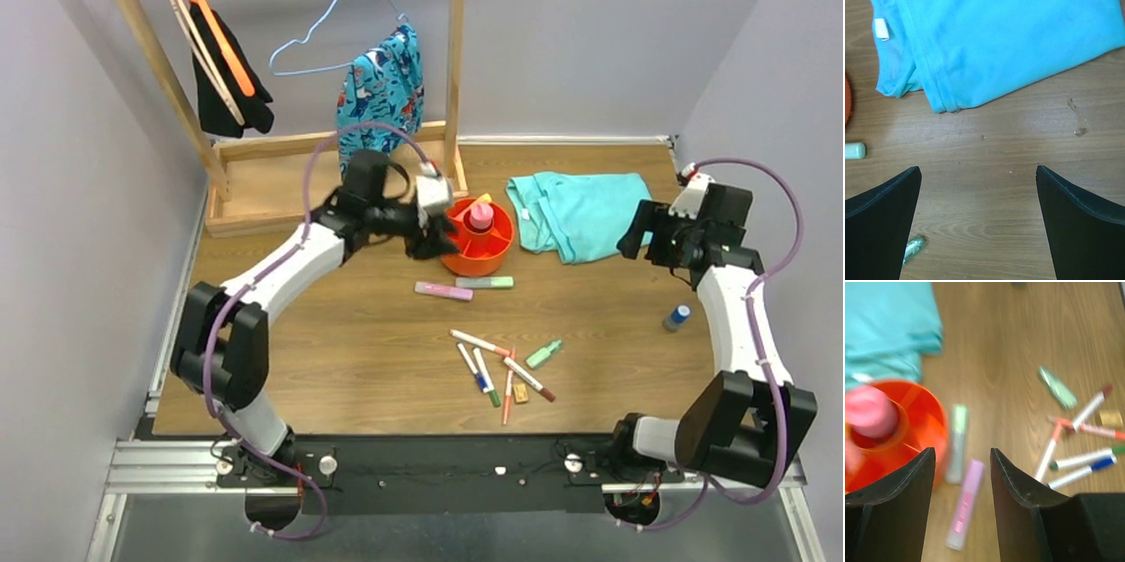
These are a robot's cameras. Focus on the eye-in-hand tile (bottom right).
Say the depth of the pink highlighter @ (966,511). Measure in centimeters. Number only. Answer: 30.0
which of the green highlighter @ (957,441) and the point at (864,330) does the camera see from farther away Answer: point at (864,330)
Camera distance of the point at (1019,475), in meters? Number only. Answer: 0.098
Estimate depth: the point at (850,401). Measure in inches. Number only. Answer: 8.0
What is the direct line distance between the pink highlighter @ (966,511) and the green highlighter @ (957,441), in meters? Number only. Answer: 0.098
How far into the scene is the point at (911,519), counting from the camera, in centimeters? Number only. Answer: 9.0
